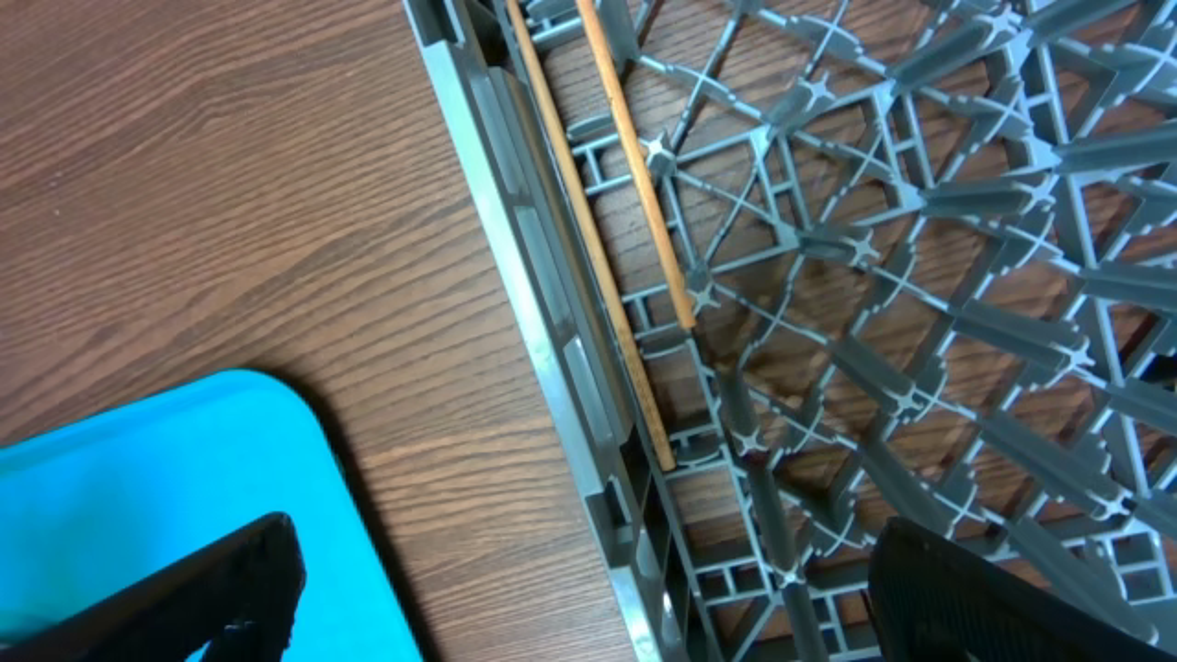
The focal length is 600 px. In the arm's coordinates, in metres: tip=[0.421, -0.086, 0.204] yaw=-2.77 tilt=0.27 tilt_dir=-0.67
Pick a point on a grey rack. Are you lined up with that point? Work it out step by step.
Grey rack: at (1097, 554)
Spot straight below the gripper: (642, 321)
Gap right in the picture ≈ 0.212 m
Gap up in the picture ≈ -0.101 m
Picture right, in the arm's axes = (cos(yaw), sin(yaw)) = (cos(-2.77), sin(-2.77)) = (-0.932, -0.363)
Picture up, in the arm's axes = (-sin(yaw), cos(yaw)) = (0.363, -0.932)
Move = gap right · picture right + gap up · picture up = 0.212 · (-0.932, -0.363) + (-0.101) · (0.363, -0.932) = (-0.234, 0.017) m
Goal = tip + move = (0.421, -0.086) + (-0.234, 0.017) = (0.187, -0.069) m
Distance to move = √((-0.234)² + 0.017²) = 0.235 m
Lined up (within 0.02 m)? 0.235 ≥ 0.02, so no
